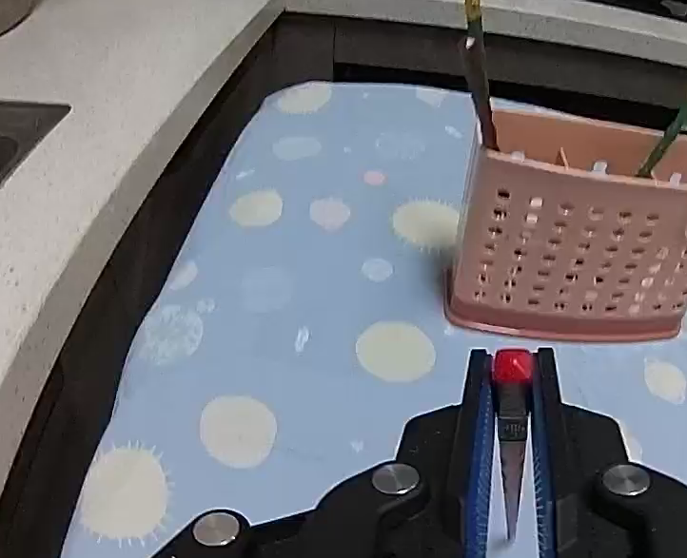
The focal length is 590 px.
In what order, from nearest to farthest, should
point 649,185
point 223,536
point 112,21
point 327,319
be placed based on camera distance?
point 223,536 → point 649,185 → point 327,319 → point 112,21

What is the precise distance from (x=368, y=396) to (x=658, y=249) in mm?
214

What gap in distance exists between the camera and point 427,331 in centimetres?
41.1

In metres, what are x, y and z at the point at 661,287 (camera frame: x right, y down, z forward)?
(0.219, 0.010, 0.363)

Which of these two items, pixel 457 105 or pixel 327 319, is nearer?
pixel 327 319

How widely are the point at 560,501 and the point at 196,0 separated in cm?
78.7

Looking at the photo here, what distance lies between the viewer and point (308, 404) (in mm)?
370

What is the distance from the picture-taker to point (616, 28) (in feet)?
2.35

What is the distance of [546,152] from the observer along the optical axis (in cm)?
36.7

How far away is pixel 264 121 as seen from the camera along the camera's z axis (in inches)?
23.77

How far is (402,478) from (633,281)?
1.108ft

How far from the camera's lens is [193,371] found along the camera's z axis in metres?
0.39

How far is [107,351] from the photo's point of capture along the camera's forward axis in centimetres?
43.2

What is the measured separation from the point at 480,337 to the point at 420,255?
90mm

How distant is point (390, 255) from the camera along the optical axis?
0.46 m

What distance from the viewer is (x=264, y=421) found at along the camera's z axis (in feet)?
1.19

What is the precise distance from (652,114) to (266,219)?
0.67m

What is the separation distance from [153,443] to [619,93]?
804mm

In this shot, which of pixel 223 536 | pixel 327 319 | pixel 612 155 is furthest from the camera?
pixel 327 319

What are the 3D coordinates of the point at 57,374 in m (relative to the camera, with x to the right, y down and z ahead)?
(-0.200, 0.067, 0.365)

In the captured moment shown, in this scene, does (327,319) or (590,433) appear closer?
(590,433)

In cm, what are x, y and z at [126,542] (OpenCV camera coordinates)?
(-13.6, 15.2, 30.3)
